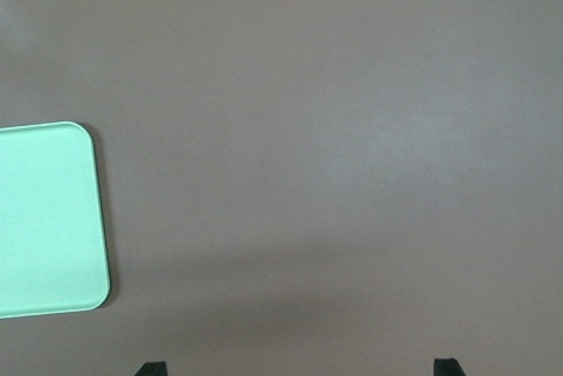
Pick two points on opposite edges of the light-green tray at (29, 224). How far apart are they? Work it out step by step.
Real size ≈ 26.7 cm
Edge pixels: (16, 127), (34, 314)
Size in the image = √((34 - 16)² + (314 - 127)²) = 188 px
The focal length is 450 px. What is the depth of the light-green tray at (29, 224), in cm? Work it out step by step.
Depth = focal length · real size / size in the image = 450 · 26.7 / 188 = 63.9 cm
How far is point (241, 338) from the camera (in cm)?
63.8
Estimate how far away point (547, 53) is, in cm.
61.1
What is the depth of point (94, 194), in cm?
63.2
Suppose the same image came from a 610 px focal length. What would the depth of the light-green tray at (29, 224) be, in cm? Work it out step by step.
Depth = focal length · real size / size in the image = 610 · 26.7 / 188 = 86.6 cm
